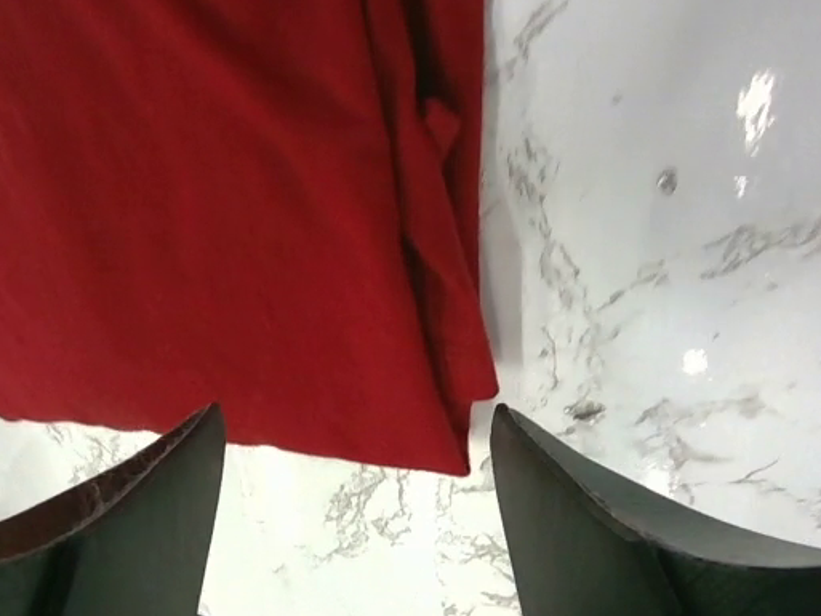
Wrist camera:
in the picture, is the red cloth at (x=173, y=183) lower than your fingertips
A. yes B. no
B.
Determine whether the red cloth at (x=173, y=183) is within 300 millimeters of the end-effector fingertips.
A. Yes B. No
A.
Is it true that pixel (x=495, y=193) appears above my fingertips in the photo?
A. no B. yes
B.
